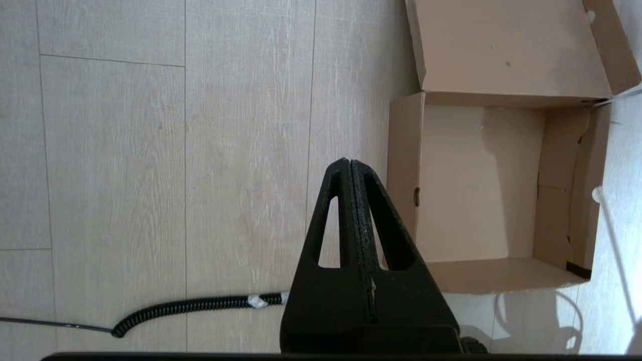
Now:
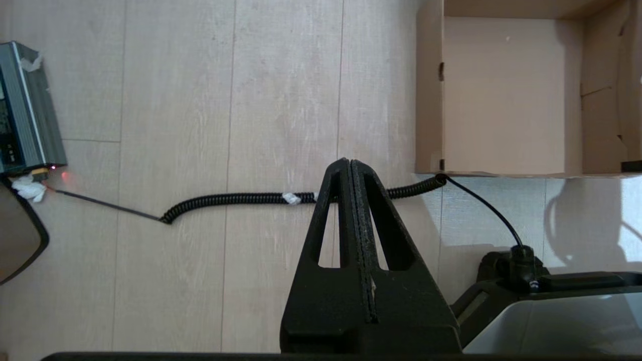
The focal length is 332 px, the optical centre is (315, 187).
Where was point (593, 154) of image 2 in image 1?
[545, 243]
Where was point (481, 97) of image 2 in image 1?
[449, 189]
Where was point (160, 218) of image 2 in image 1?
[110, 331]
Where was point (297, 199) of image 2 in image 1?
[264, 304]
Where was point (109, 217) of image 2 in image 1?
[43, 332]
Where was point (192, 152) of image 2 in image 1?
[143, 256]
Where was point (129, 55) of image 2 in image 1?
[54, 149]
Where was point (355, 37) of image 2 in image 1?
[325, 126]
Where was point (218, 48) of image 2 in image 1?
[167, 139]
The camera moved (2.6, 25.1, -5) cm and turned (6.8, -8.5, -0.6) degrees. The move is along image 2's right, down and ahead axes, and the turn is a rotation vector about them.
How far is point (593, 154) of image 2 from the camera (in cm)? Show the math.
In image 1: (545, 243)
Lens distortion: too large to triangulate
Depth ≈ 61.1 cm
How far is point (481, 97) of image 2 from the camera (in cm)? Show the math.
In image 1: (449, 189)
Lens distortion: small
Without the rotation = (449, 189) rotated by (-6.8, 8.5, 0.6) degrees = (512, 232)
Shift in y = 232 − 97 = 135 px
Pixels from centre = 232 − 187 = 45 px
Depth = (focal length × move down − pixels from centre × move ahead) / shift = (332 × 25.1 − 45 × (-5)) / 135 = (8333.2 − (-225)) / 135 = 8558.2 / 135 = 63.4 cm
